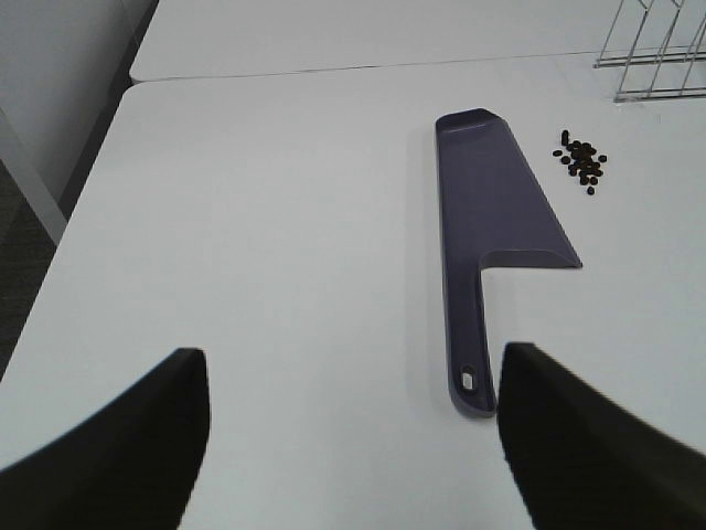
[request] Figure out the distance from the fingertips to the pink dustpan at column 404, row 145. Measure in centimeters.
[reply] No pink dustpan in view, so I can't say.
